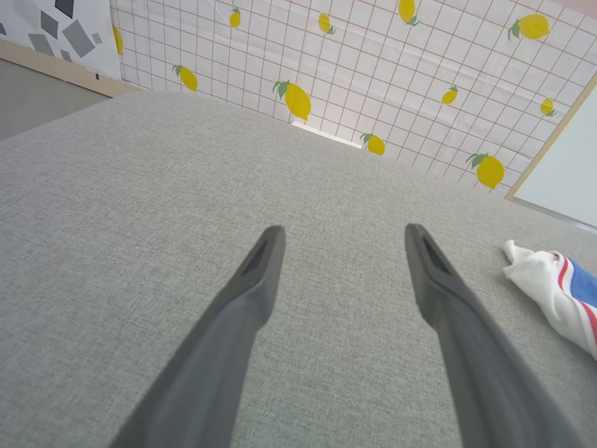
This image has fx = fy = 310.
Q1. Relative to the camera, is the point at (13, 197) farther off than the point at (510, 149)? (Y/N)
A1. N

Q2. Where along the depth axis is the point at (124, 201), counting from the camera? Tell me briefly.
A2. That's 22.7 centimeters.

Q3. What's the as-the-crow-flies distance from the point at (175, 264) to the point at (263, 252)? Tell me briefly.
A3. Approximately 11.6 centimeters.

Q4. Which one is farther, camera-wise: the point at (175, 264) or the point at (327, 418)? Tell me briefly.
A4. The point at (175, 264) sits farther back.

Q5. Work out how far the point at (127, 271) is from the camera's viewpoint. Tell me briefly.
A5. Close to 18.4 centimeters.

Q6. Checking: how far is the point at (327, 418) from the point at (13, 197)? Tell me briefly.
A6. Just about 24.5 centimeters.

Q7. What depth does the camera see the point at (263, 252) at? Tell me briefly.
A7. 9.6 centimeters from the camera.

